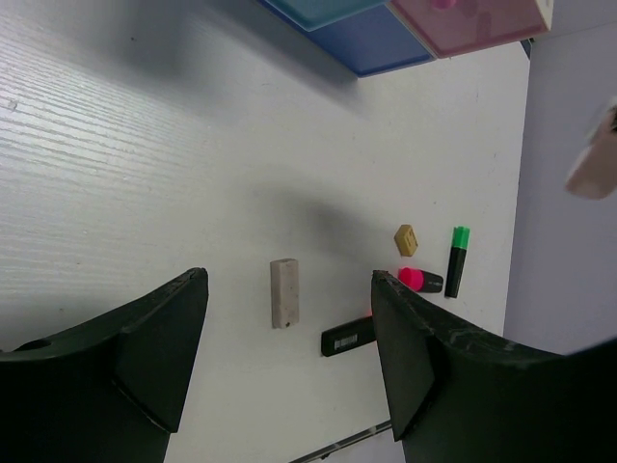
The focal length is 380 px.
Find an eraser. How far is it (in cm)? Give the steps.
Location: (283, 270)
Opposite edges: (284, 259), (284, 327)
Apparent span = 327 - 259 = 68 px
True span: about 5.4 cm
Depth = focal length * true span / apparent span = 380 * 5.4 / 68 = 30.2 cm
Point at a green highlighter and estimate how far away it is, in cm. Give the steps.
Location: (461, 231)
Opposite edges: (450, 297), (462, 227)
Apparent span = sqrt((462 - 450)^2 + (297 - 227)^2) = 71 px
True span: about 10.4 cm
Depth = focal length * true span / apparent span = 380 * 10.4 / 71 = 55.7 cm
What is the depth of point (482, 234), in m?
0.65
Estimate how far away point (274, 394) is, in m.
0.31
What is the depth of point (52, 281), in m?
0.19
